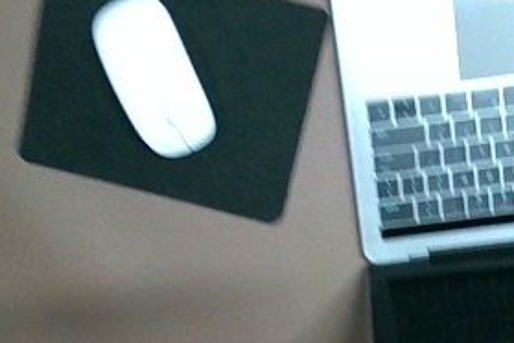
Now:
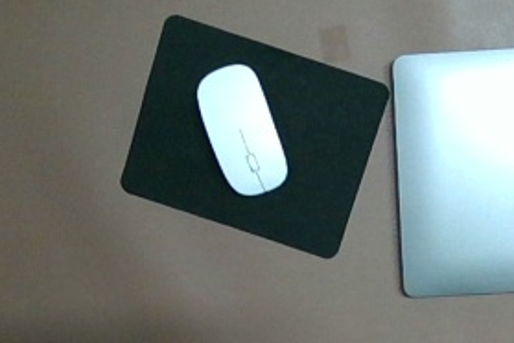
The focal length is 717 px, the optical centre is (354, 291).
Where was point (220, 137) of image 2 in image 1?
[126, 86]
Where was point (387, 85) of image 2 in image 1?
[324, 7]
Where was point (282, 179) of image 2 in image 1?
[209, 134]
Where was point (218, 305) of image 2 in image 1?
[148, 288]
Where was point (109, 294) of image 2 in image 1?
[19, 284]
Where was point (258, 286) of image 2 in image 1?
[193, 262]
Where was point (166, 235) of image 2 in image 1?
[78, 209]
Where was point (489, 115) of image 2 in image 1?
[451, 35]
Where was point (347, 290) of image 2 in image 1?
[298, 259]
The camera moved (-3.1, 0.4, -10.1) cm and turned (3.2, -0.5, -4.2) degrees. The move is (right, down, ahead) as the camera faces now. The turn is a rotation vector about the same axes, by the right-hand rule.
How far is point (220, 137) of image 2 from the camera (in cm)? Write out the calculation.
In image 1: (126, 86)
Lens distortion: small
Without the rotation = (126, 86) rotated by (-3.2, 0.5, 4.2) degrees = (150, 114)
Parallax in x = 150 - 220 = -70 px
Pixels from centre = 150 - 354 = -204 px
Depth = (focal length · move right - pixels from centre · move ahead) / parallax = (717 · (-3.1) - (-204) · (-10.1)) / (-70) = (-2222.7 - 2060.4) / (-70) = -4283.1 / (-70) = 61.2 cm
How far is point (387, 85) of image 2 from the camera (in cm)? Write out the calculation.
In image 1: (324, 7)
Lens distortion: small
Without the rotation = (324, 7) rotated by (-3.2, 0.5, 4.2) degrees = (350, 51)
Parallax in x = 350 - 387 = -37 px
Pixels from centre = 350 - 354 = -4 px
Depth = (focal length · move right - pixels from centre · move ahead) / parallax = (717 · (-3.1) - (-4) · (-10.1)) / (-37) = (-2222.7 - 40.4) / (-37) = -2263.1 / (-37) = 61.2 cm
